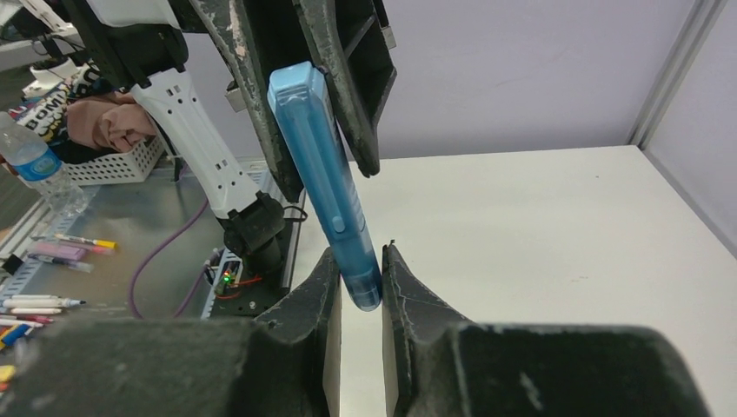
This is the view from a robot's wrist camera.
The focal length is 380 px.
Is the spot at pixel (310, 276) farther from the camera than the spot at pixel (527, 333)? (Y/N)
Y.
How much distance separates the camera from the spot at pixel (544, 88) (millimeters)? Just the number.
742
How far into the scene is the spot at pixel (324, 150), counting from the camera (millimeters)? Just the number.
91
